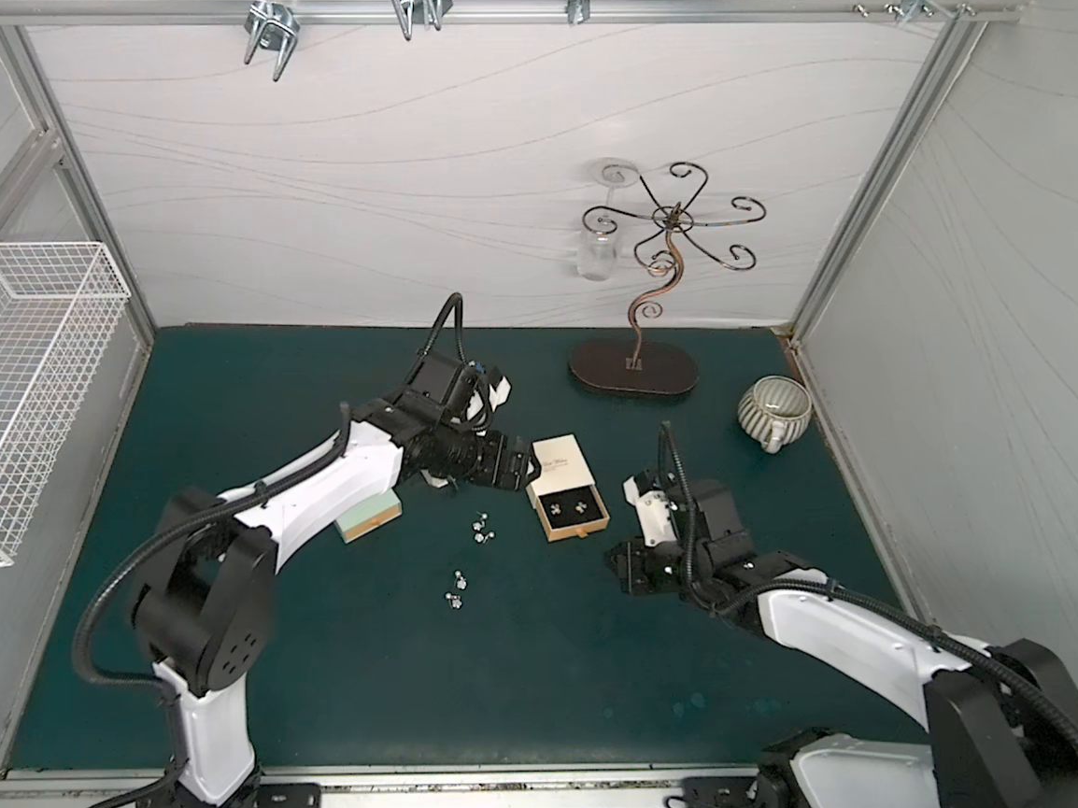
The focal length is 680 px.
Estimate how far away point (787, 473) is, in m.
1.066
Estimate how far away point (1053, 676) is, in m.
0.450
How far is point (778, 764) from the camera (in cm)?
66.9
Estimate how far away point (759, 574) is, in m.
0.648
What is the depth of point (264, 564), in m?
0.476
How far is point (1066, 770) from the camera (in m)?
0.442
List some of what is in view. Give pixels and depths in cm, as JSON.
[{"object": "black metal jewelry stand", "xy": [633, 365], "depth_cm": 117.2}, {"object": "grey ribbed ceramic ornament", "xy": [776, 408], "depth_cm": 111.3}, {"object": "clear glass on stand", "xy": [596, 253], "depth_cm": 106.3}, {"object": "aluminium cross bar", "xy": [973, 7], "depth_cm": 80.8}]
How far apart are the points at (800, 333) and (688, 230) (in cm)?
47.1
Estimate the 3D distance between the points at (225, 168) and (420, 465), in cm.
63.4
